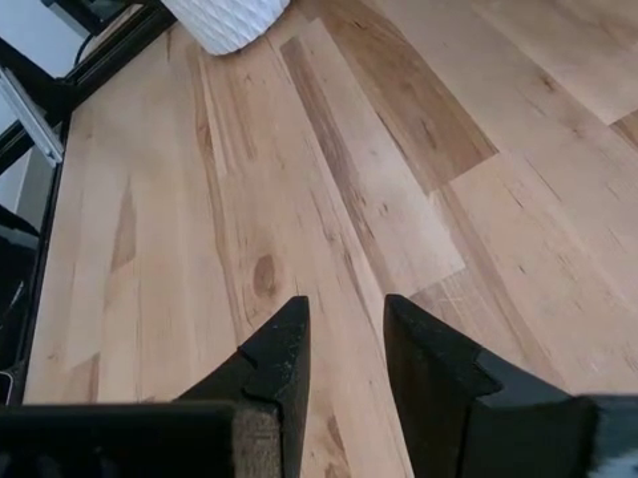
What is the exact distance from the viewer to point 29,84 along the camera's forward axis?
0.561m

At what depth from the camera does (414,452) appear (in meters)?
0.085

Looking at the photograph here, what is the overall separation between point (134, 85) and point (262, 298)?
1.310 ft

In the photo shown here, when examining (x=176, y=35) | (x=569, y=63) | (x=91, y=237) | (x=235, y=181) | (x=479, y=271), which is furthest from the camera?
(x=176, y=35)

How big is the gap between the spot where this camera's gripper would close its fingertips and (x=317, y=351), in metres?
0.128

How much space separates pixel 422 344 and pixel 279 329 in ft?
0.087

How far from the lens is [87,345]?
13.30 inches

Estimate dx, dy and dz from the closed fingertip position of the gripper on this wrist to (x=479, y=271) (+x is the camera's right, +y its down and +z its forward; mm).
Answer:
(67, -4, 97)

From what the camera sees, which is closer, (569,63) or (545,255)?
(545,255)

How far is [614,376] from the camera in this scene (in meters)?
0.162

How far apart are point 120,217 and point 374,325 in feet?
0.948

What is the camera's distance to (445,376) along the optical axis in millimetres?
69

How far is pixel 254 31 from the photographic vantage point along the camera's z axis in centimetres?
40.1

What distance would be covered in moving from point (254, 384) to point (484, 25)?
11.33 inches

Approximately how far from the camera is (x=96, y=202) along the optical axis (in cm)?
44.3

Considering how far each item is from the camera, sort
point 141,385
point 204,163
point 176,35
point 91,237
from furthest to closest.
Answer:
point 176,35
point 91,237
point 204,163
point 141,385

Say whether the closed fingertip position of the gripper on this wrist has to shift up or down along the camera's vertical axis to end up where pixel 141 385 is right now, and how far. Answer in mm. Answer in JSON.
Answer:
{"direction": "down", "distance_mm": 79}

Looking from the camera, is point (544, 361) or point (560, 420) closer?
point (560, 420)

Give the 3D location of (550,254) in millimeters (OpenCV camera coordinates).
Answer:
(102, 7, 193)

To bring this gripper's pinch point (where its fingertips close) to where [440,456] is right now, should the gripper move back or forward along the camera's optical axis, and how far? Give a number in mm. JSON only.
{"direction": "back", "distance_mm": 37}

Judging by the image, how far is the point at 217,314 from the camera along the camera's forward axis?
28.0 centimetres

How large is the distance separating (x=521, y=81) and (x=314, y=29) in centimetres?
20.1

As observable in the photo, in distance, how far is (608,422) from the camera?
38mm

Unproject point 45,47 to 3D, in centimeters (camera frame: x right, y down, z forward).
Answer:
(-170.9, -119.9, 264.7)

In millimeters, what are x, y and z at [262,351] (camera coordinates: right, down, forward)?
(-10, 19, 74)

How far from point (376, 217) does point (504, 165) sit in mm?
72
